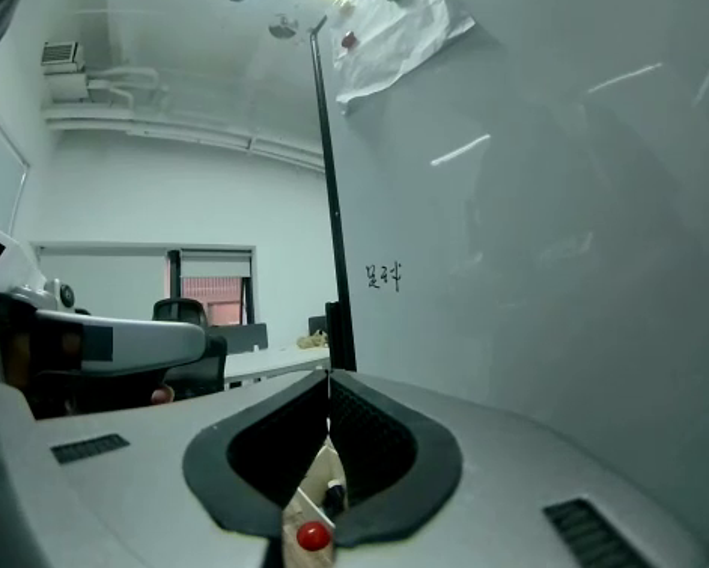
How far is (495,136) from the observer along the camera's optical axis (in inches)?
5.57

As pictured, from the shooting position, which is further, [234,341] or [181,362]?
[234,341]

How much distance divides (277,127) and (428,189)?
3051mm

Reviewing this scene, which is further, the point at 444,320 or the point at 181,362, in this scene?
the point at 444,320

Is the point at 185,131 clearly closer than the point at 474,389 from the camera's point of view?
No

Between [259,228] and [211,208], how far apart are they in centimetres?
53.7

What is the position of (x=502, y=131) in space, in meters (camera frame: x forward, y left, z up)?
(0.137, -0.116, 0.112)

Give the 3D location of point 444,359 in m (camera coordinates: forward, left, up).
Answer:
(0.192, -0.079, -0.066)

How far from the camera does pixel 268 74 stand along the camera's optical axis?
1.71 m

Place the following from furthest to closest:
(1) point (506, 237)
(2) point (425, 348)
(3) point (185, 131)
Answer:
1. (3) point (185, 131)
2. (2) point (425, 348)
3. (1) point (506, 237)

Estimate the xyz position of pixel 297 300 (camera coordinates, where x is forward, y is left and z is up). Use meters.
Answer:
(2.364, 0.606, -0.181)

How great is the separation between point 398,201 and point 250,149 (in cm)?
246.0

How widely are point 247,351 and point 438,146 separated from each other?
2114 mm

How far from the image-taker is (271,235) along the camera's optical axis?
7.512 feet

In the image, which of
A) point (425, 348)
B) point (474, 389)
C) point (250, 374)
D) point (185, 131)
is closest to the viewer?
point (474, 389)

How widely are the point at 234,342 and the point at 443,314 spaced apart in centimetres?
202.5

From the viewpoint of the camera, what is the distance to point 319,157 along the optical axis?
8.204 feet

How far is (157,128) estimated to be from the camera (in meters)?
1.36

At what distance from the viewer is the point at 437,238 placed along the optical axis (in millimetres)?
191

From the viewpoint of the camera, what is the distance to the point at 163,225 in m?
1.64

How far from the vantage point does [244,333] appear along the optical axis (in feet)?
6.16

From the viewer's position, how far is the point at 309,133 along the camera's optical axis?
2.59 m

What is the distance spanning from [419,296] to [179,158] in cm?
268.9
